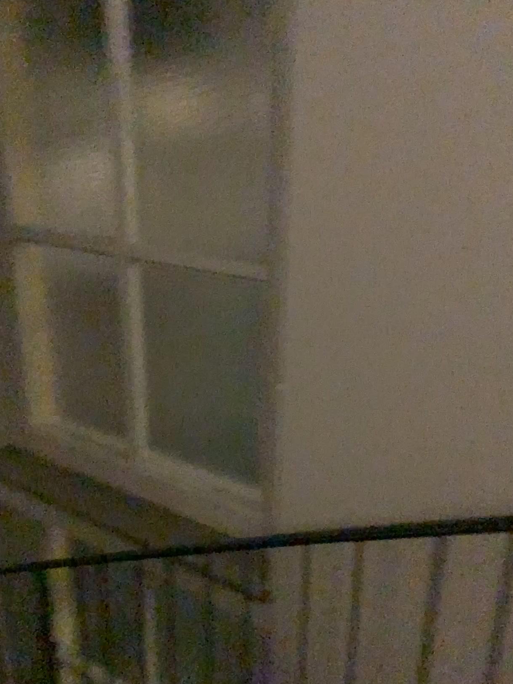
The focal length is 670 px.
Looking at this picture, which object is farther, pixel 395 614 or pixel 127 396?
pixel 127 396

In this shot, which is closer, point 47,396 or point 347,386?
point 347,386

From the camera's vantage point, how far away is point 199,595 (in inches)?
97.6

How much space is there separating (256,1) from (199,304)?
938 millimetres

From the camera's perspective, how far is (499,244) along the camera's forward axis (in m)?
1.43

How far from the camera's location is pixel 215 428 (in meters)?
2.40

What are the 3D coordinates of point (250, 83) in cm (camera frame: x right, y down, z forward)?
(-2, -75, 195)

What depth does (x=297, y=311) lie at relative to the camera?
1771 mm

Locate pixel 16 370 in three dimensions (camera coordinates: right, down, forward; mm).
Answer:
(-1045, 126, 2942)

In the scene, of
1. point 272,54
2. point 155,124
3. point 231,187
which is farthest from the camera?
point 155,124

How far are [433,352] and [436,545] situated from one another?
0.51 meters

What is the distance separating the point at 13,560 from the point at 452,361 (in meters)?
2.51

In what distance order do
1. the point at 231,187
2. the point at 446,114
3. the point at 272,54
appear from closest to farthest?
1. the point at 446,114
2. the point at 272,54
3. the point at 231,187

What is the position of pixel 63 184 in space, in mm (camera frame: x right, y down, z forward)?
(-754, -615, 2639)

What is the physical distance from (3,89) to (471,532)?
2.28m

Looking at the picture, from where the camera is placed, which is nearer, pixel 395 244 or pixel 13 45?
pixel 395 244

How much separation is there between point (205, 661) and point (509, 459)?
5.51ft

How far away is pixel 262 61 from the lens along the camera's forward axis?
1.89 metres

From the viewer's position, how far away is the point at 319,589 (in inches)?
78.1

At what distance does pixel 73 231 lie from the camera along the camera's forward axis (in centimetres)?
256

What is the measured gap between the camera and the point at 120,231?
2.40 metres

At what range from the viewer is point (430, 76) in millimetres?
1420

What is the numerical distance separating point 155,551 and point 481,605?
1152mm
